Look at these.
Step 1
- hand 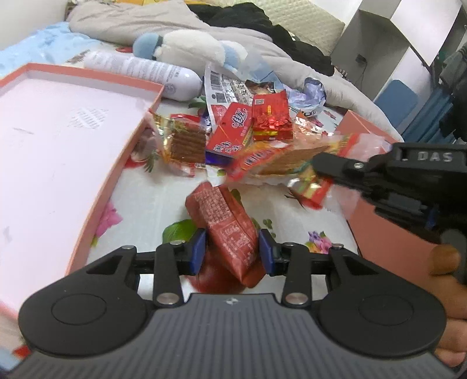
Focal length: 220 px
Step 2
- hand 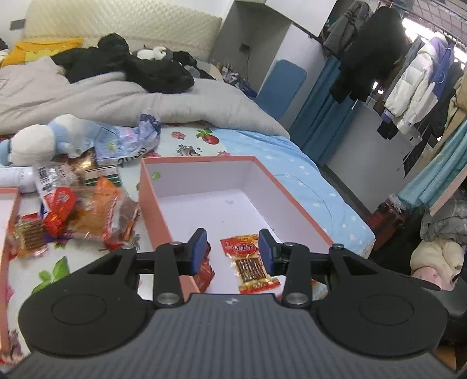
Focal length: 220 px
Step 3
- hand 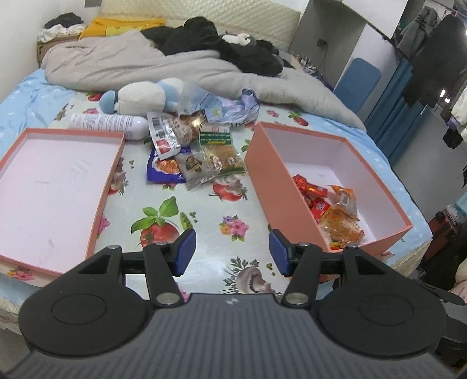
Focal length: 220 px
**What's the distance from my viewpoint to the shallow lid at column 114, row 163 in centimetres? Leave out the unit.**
39.5

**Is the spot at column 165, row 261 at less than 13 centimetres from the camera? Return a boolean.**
True

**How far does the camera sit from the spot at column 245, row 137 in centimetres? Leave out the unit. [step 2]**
92.9

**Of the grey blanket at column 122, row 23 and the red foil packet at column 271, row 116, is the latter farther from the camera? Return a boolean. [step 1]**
False

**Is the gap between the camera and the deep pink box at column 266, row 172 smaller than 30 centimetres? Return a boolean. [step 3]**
False

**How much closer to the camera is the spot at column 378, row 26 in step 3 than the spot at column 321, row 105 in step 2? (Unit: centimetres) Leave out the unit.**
97.1

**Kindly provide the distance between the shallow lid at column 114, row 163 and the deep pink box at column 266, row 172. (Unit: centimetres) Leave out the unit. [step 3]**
31.4

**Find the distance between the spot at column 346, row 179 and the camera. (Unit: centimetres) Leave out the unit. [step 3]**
59.2

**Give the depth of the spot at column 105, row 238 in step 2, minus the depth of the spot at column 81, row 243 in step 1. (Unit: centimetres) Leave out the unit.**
19.6

